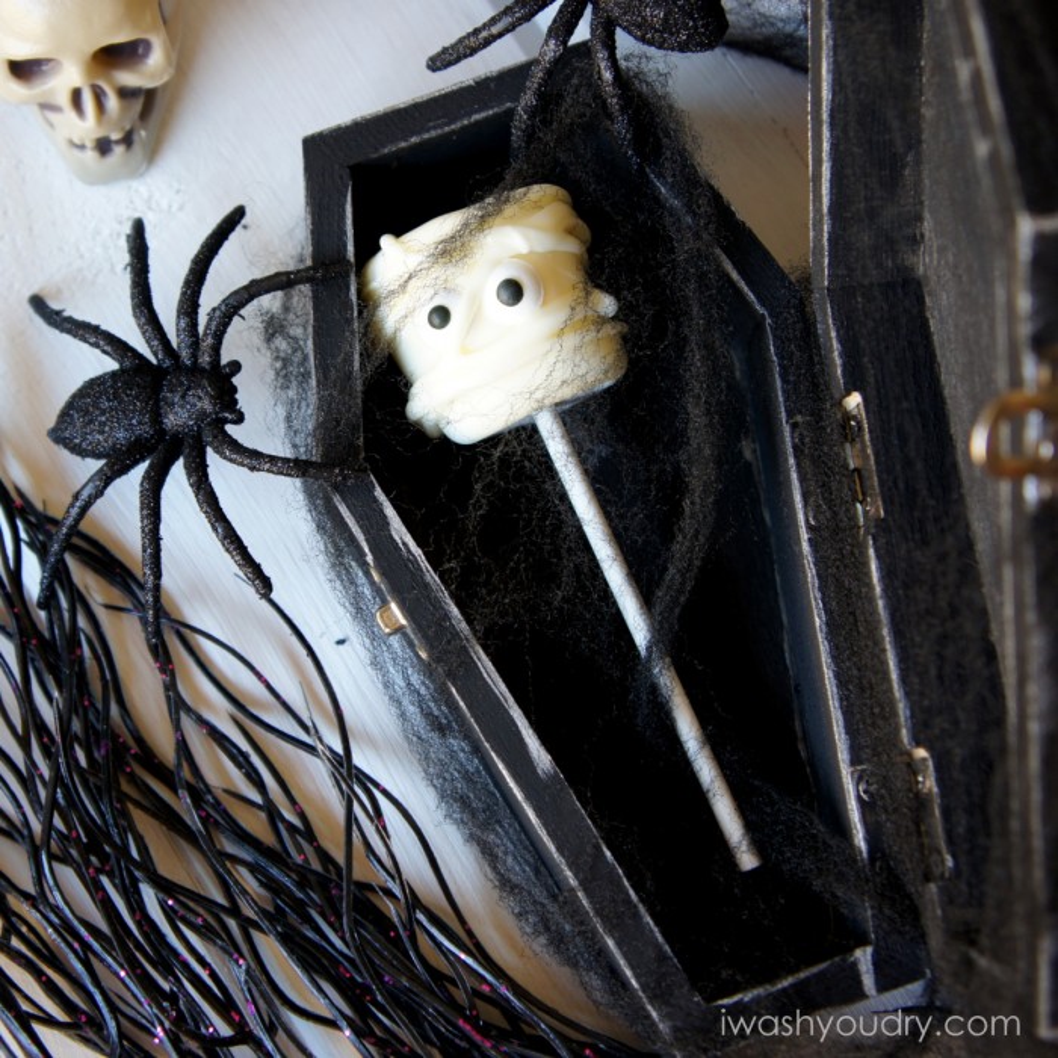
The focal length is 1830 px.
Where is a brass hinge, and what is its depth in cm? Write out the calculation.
Location: (860, 461)
Edge pixels: (850, 393), (869, 528)
Size in the image = sqrt((869 - 850)^2 + (528 - 393)^2) = 136 px
True size: about 2.5 cm
Depth = focal length * true size / size in the image = 1830 * 2.5 / 136 = 33.6 cm
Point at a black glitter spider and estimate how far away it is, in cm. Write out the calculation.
Location: (168, 408)
Edge pixels: (147, 635), (235, 209)
Size in the image = sqrt((235 - 147)^2 + (635 - 209)^2) = 435 px
True size: about 8.6 cm
Depth = focal length * true size / size in the image = 1830 * 8.6 / 435 = 36.2 cm
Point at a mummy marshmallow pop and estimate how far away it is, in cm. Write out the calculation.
Location: (525, 366)
Edge pixels: (446, 215), (748, 868)
Size in the image = sqrt((748 - 446)^2 + (868 - 215)^2) = 719 px
True size: about 13.7 cm
Depth = focal length * true size / size in the image = 1830 * 13.7 / 719 = 34.9 cm
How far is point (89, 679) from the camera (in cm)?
38.6
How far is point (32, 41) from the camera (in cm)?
36.8
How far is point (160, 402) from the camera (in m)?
0.361
